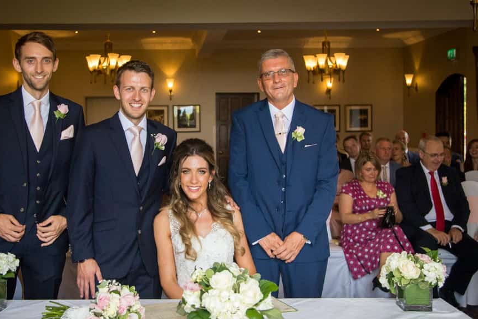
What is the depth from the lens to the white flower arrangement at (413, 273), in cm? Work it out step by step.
Opposite edges: (378, 279), (446, 269)
True size across the view ≈ 28.5 cm
Size in the image = √((446 - 378)² + (279 - 269)²) = 69 px
Focal length ≈ 590 px
Distance = focal length · true size / size in the image = 590 · 28.5 / 69 = 243.7 cm
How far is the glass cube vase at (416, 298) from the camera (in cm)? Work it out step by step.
Opposite edges: (396, 296), (432, 296)
True size across the view ≈ 15.1 cm
Size in the image = 432 - 396 = 36 px
Distance = focal length · true size / size in the image = 590 · 15.1 / 36 = 247.5 cm
